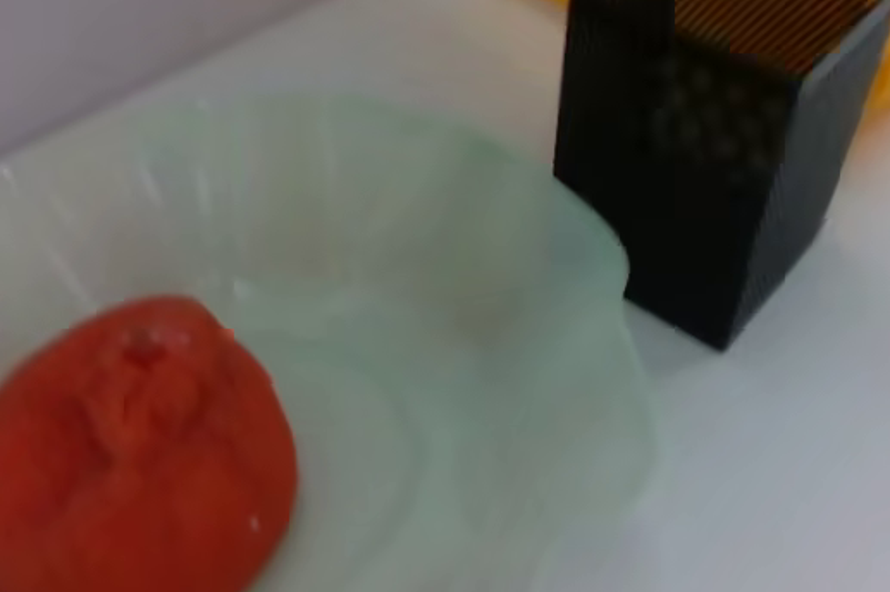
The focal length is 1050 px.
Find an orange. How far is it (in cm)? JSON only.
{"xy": [124, 458], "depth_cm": 24.2}
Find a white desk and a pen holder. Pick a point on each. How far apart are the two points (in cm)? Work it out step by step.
White desk: at (868, 451), depth ≈ 30.8 cm
Pen holder: at (713, 123), depth ≈ 29.2 cm
Difference in the image plane ≈ 10.7 cm
Depth difference = 30.8 - 29.2 = 1.6 cm
Distance = √(difference in the image plane² + depth difference²) = √(10.7² + 1.6²) = 10.8 cm
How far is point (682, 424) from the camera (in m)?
0.315
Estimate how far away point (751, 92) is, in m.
0.277
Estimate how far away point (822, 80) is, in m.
0.268
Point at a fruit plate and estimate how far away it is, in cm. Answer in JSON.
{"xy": [489, 348], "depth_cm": 32.2}
